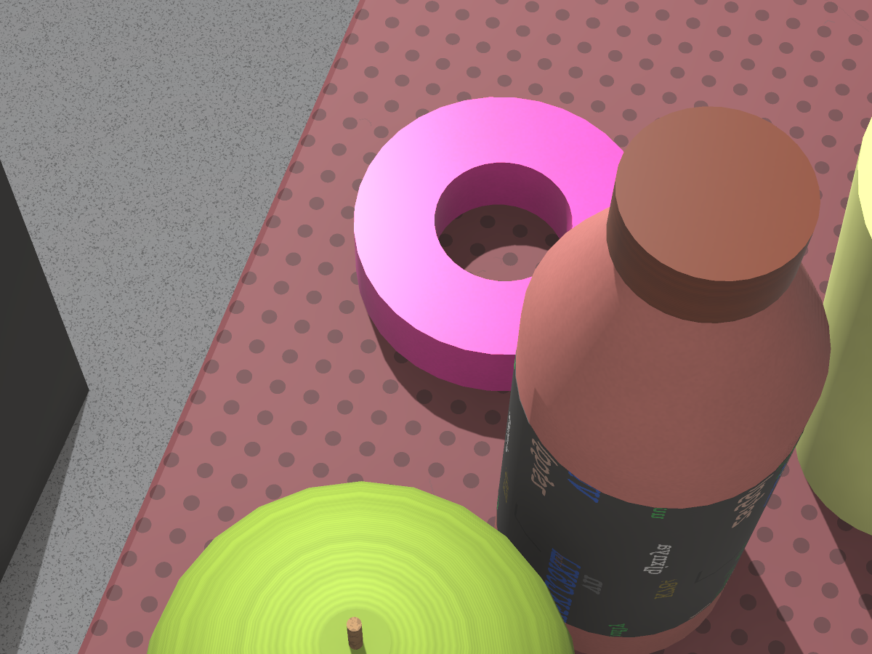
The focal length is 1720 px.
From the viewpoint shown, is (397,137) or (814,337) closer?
(814,337)

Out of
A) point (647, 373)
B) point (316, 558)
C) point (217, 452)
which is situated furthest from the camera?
point (217, 452)

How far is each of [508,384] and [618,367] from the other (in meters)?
0.126

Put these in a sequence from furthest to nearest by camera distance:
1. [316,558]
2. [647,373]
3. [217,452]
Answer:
[217,452], [316,558], [647,373]

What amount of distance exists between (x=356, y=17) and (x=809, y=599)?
0.616ft

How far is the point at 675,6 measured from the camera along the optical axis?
45.2 centimetres

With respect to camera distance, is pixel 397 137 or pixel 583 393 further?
pixel 397 137

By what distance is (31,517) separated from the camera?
46.11 inches

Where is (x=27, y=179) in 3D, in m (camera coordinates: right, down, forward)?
(-0.307, -0.110, 1.294)

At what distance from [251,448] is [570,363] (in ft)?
0.435

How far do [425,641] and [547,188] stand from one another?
0.146 metres

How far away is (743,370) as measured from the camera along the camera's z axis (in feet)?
0.879

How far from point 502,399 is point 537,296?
0.112m

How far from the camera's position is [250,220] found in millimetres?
1281

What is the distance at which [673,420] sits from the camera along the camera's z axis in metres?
0.273

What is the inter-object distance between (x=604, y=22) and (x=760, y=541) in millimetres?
145

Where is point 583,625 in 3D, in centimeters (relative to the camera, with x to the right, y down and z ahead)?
(3.0, 6.2, 35.6)

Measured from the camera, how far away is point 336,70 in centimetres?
44.1

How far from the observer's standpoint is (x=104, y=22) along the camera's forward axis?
1363 millimetres

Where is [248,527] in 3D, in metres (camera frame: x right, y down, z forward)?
(-0.035, 0.037, 0.317)

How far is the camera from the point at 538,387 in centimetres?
28.6

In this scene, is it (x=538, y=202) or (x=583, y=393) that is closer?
(x=583, y=393)

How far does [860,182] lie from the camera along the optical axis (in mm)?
300
